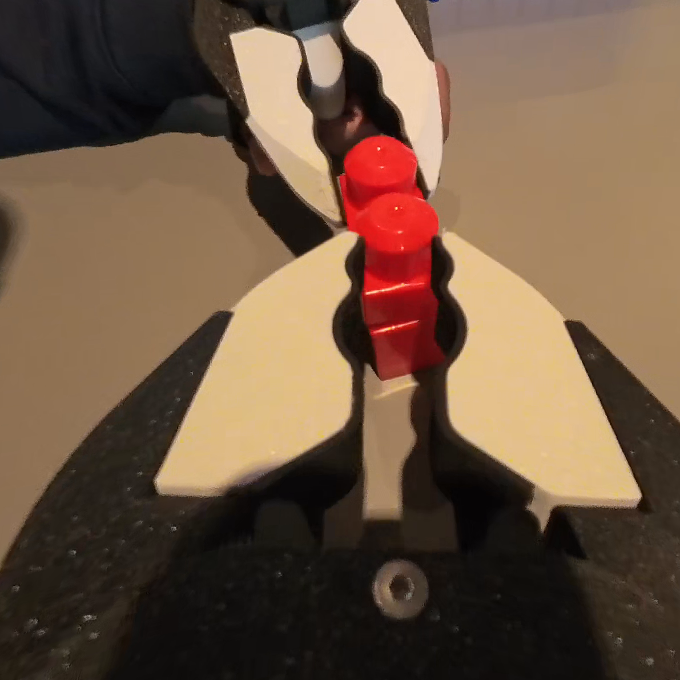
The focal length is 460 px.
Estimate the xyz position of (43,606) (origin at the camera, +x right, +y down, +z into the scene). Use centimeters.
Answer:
(-3.2, 2.8, 6.1)

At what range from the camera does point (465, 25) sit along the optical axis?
355mm

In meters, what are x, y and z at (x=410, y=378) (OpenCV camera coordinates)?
(0.032, 0.014, 0.201)

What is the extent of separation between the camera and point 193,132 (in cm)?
32.1

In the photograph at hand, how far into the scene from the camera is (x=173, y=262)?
10.18 inches

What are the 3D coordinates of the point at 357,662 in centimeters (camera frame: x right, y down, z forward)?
(0.2, 3.0, 5.1)

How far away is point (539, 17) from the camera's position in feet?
1.146

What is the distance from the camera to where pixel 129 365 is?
8.99 inches

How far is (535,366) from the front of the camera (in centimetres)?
8.2

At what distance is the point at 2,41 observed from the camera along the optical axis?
0.914ft

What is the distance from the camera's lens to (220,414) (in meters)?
0.079

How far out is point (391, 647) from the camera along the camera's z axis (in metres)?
0.051
